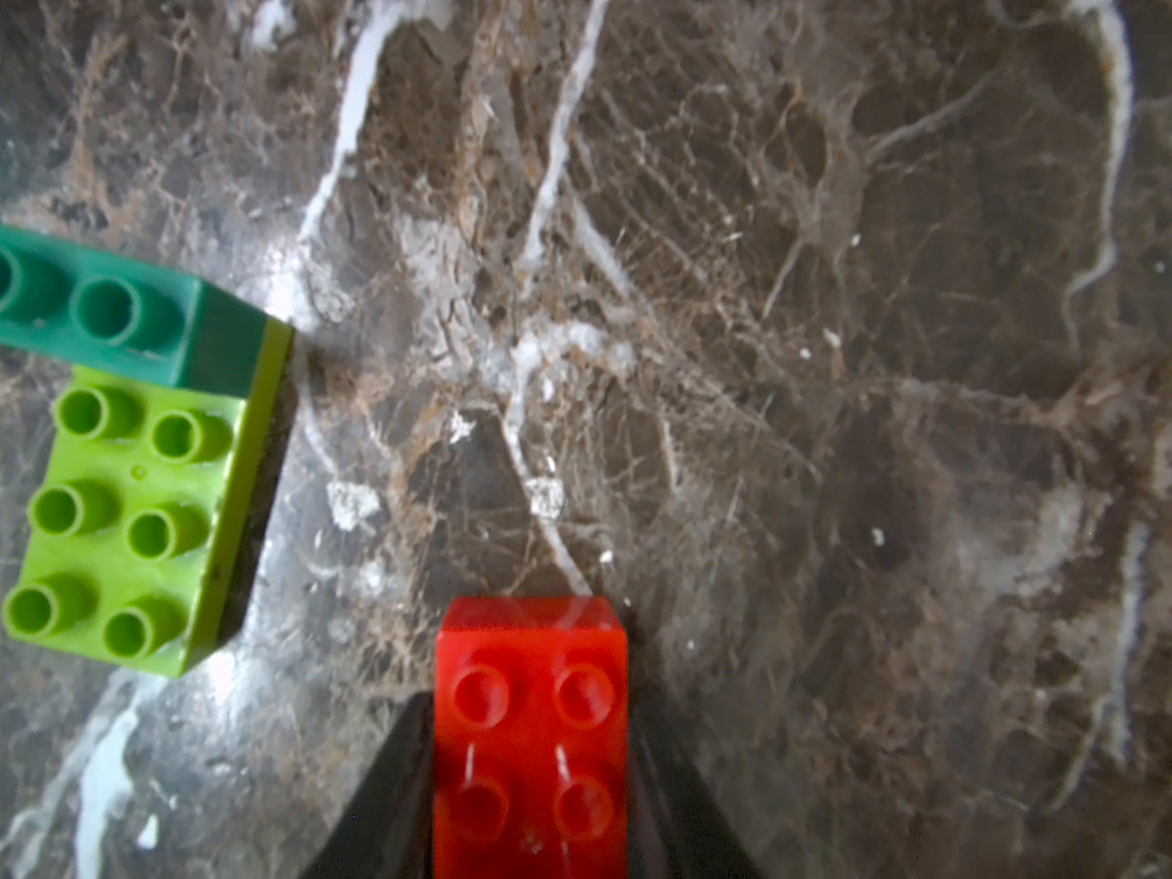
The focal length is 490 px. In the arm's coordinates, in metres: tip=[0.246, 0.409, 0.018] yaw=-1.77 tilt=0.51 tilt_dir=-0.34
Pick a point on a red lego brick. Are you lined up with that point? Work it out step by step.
Red lego brick: pixel (530, 732)
Spot straight below the gripper: (535, 718)
Error right in the picture ≈ -0.002 m
Error up in the picture ≈ 0.007 m (measured in the arm's xy plane; from this camera angle, the point appears below the landing spot)
Picture right, in the arm's axes = (cos(yaw), sin(yaw)) = (cos(-1.77), sin(-1.77)) = (-0.198, -0.980)
Picture up, in the arm's axes = (-sin(yaw), cos(yaw)) = (0.980, -0.198)
Move = error right × picture right + error up × picture up = -0.002 × (-0.198, -0.980) + 0.007 × (0.980, -0.198) = (0.007, 0.001) m
Goal = tip + move = (0.246, 0.409) + (0.007, 0.001) = (0.253, 0.410) m
Distance to move = √(0.007² + 0.001²) = 0.007 m
Lined up (within 0.02 m)? 0.007 < 0.02, so yes
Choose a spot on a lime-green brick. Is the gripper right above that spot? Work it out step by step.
Lime-green brick: pixel (134, 517)
Spot straight below the gripper: (535, 718)
Error right in the picture ≈ -0.070 m
Error up in the picture ≈ 0.037 m
Picture right, in the arm's axes = (cos(yaw), sin(yaw)) = (cos(-1.77), sin(-1.77)) = (-0.198, -0.980)
Picture up, in the arm's axes = (-sin(yaw), cos(yaw)) = (0.980, -0.198)
Move = error right × picture right + error up × picture up = -0.070 × (-0.198, -0.980) + 0.037 × (0.980, -0.198) = (0.050, 0.061) m
Goal = tip + move = (0.246, 0.409) + (0.050, 0.061) = (0.296, 0.470) m
Distance to move = √(0.050² + 0.061²) = 0.079 m
Lined up (within 0.02 m)? 0.079 ≥ 0.02, so no
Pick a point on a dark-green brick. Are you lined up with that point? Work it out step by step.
Dark-green brick: pixel (83, 313)
Spot straight below the gripper: (535, 718)
Error right in the picture ≈ -0.064 m
Error up in the picture ≈ 0.065 m
Picture right, in the arm's axes = (cos(yaw), sin(yaw)) = (cos(-1.77), sin(-1.77)) = (-0.198, -0.980)
Picture up, in the arm's axes = (-sin(yaw), cos(yaw)) = (0.980, -0.198)
Move = error right × picture right + error up × picture up = -0.064 × (-0.198, -0.980) + 0.065 × (0.980, -0.198) = (0.076, 0.050) m
Goal = tip + move = (0.246, 0.409) + (0.076, 0.050) = (0.322, 0.459) m
Distance to move = √(0.076² + 0.050²) = 0.091 m
Lined up (within 0.02 m)? 0.091 ≥ 0.02, so no
